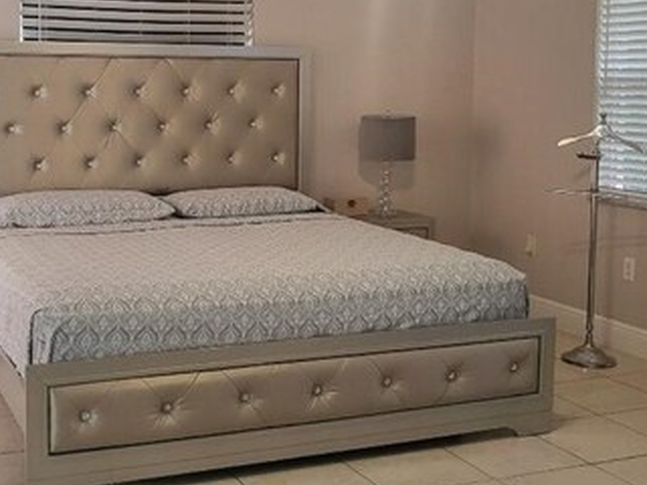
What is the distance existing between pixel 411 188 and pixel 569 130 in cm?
98

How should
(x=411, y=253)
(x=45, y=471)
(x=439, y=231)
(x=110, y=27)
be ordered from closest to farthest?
(x=45, y=471) < (x=411, y=253) < (x=110, y=27) < (x=439, y=231)

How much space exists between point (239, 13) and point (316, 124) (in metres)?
0.75

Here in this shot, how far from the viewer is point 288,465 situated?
3422 mm

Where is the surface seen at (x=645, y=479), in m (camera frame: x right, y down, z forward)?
(1.06, 0.78, 3.46)

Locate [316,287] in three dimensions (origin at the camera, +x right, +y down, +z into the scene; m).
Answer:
(-0.03, 0.15, 3.38)

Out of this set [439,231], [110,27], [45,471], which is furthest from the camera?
[439,231]

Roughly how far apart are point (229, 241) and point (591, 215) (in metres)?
1.89

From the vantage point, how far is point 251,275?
11.2 feet

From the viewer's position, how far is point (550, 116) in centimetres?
537

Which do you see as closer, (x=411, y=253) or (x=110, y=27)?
(x=411, y=253)

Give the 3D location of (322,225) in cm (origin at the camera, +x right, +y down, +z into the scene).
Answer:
(-1, -8, 460)

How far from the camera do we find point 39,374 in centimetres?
293

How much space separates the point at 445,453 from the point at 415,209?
2429 mm

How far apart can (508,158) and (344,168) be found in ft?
3.04

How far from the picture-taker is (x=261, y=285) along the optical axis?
3.32 meters

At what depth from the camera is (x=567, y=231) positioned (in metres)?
5.32

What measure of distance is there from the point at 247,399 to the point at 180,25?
2525 mm

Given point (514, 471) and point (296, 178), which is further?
point (296, 178)

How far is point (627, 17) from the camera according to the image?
4.90 m

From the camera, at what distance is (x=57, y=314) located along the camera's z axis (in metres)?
2.98

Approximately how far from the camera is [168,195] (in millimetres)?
4985

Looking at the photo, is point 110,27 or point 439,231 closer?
point 110,27
